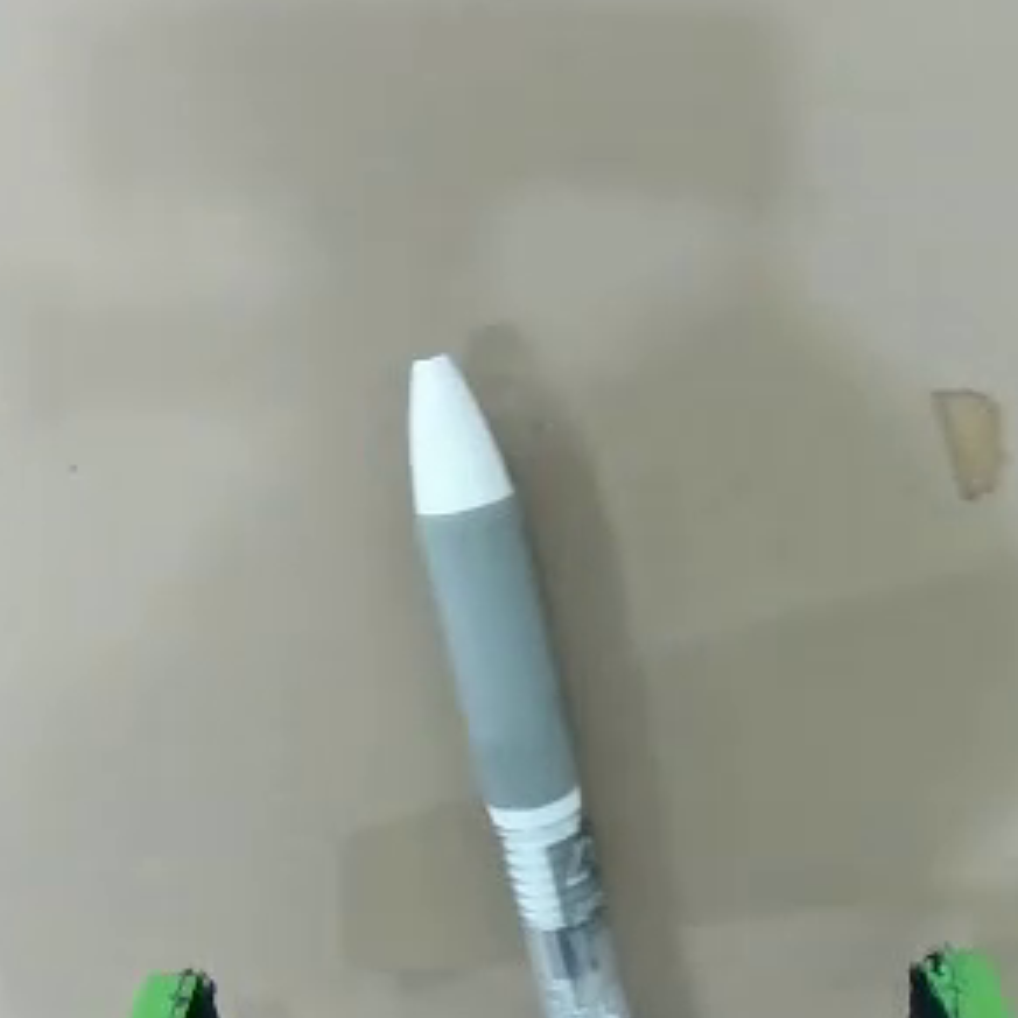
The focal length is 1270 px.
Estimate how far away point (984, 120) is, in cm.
12.2
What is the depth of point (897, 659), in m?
0.143
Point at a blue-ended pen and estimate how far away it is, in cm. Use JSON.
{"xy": [474, 543], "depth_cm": 13.6}
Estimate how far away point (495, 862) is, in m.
0.158
